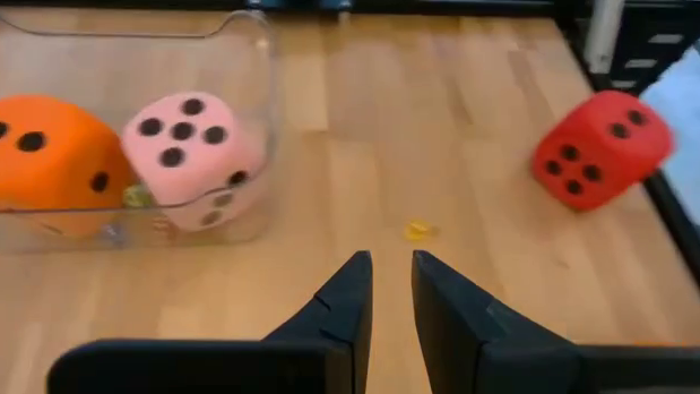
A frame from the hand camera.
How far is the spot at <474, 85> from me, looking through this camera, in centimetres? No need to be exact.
about 42 centimetres
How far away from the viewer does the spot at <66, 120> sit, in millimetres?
about 257 millimetres
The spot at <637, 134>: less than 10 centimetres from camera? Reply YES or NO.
NO
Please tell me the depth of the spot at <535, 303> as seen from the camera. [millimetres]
about 298 millimetres
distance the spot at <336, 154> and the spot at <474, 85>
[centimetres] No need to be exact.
about 19 centimetres
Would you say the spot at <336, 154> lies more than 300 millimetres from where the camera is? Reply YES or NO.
YES
